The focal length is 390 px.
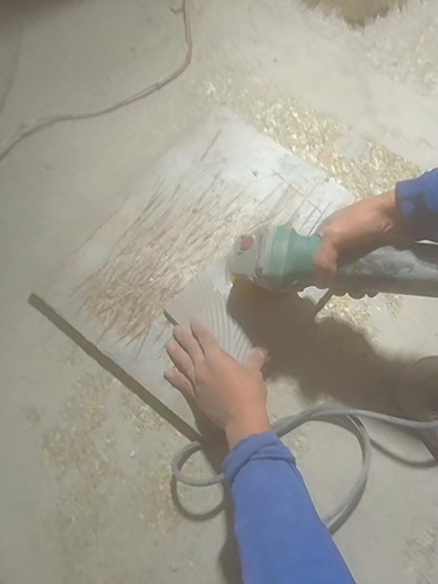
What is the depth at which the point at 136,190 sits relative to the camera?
23.91 inches

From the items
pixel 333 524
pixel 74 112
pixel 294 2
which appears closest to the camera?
pixel 333 524

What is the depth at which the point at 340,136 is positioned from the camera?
670 millimetres

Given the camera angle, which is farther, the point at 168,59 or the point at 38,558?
the point at 168,59

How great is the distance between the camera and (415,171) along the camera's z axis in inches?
25.59

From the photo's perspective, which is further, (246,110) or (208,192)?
(246,110)

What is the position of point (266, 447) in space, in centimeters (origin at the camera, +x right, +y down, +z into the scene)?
(4.4, 14.5, 36.9)

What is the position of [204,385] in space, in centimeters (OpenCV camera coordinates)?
(-1.6, 10.8, 45.5)

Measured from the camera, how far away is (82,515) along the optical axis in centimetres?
49.2

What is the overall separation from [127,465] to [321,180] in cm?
49.9

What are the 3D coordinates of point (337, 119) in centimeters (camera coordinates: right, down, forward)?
(20.5, -29.9, 68.2)

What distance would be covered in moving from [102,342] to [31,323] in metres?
0.115

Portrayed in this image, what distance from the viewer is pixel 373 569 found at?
1.573 feet

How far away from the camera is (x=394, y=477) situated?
0.508 metres

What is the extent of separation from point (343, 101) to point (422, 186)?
411mm

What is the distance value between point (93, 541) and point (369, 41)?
3.024ft

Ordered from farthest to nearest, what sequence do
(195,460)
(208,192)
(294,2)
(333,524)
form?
(294,2)
(208,192)
(195,460)
(333,524)

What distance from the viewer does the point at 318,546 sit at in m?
0.296

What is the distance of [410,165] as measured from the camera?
2.140 ft

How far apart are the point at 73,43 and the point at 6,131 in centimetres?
21.5

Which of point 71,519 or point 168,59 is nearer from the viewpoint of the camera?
point 71,519

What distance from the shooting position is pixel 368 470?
49.7 centimetres

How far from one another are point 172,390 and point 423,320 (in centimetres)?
37.3
